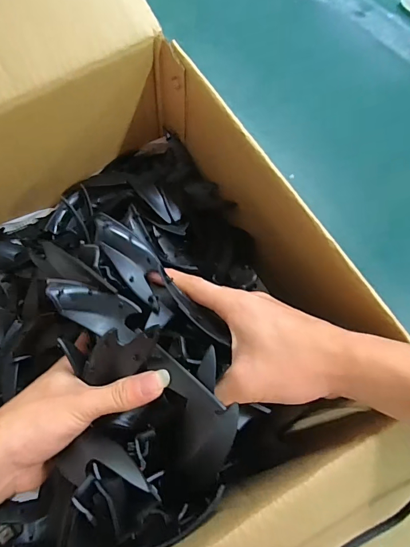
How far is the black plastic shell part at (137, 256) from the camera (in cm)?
31.3
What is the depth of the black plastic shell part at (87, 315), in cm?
28.7
